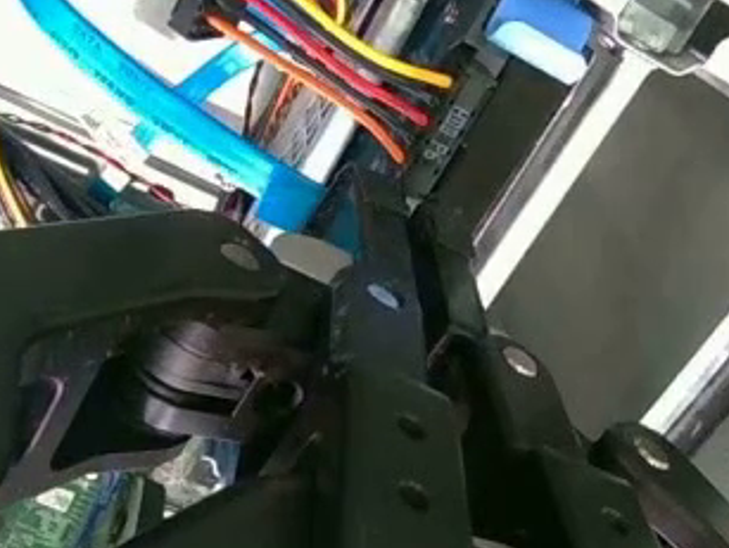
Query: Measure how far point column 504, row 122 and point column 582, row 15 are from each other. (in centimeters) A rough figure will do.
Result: ~2 centimeters
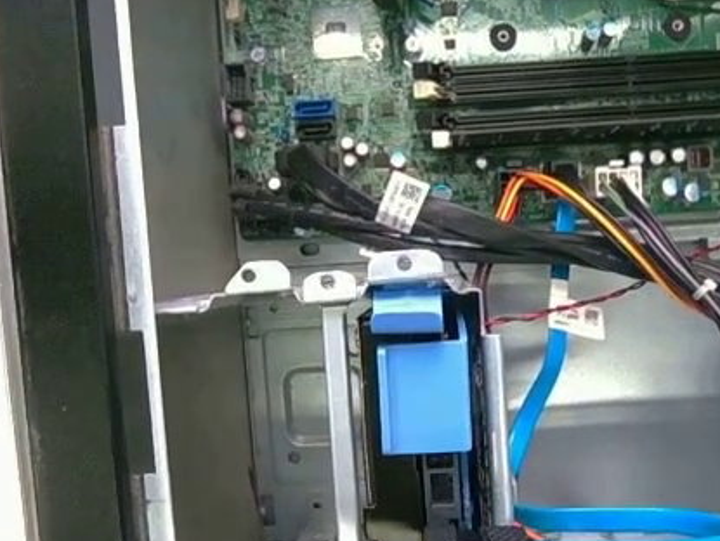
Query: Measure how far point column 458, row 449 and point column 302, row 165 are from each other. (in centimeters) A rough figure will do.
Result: ~13 centimeters
